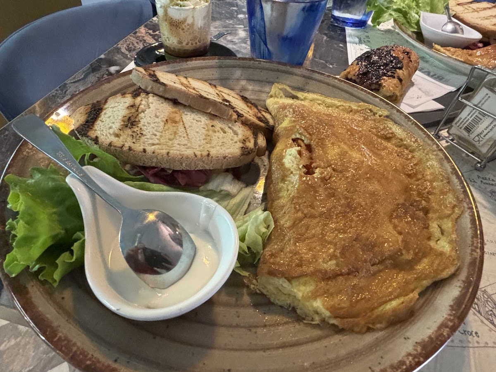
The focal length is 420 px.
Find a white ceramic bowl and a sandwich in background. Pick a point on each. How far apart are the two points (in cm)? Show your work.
White ceramic bowl: pixel (114, 263), depth ≈ 25.3 cm
Sandwich in background: pixel (175, 128), depth ≈ 31.9 cm
Difference across the image ≈ 9.3 cm
Depth difference = 31.9 − 25.3 = 6.6 cm
Distance = √(difference across the image² + depth difference²) = √(9.3² + 6.6²) = 11.4 cm
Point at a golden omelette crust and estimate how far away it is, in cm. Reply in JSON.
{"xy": [352, 213], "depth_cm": 27.7}
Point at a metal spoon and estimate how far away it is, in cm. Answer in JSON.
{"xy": [138, 226], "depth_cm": 25.1}
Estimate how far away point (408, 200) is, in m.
0.297
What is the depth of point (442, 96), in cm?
42.5
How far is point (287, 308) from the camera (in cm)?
25.6
